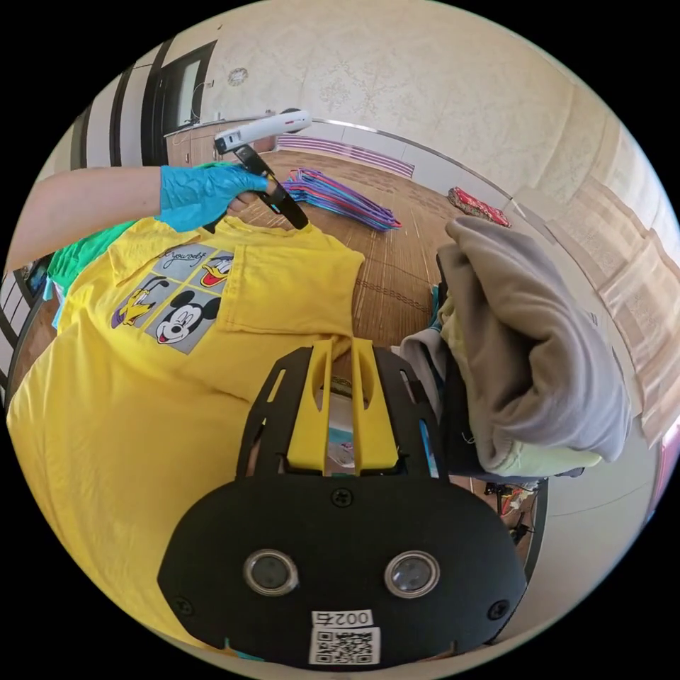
Find the distance between point (389, 241) and the camera. Report lengths in mm. Return JSON.
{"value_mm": 445}
What depth would a depth sensor at the camera report for point (275, 404), in mm? Return JSON.
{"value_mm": 76}
Tell me the distance from the camera to point (466, 425). Report lengths in mm. Return JSON.
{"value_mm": 138}
What is the distance between the camera and point (287, 171), in mm? Return JSON.
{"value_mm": 717}
camera to point (471, 439) longer than camera to point (254, 251)? Return JSON.
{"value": false}
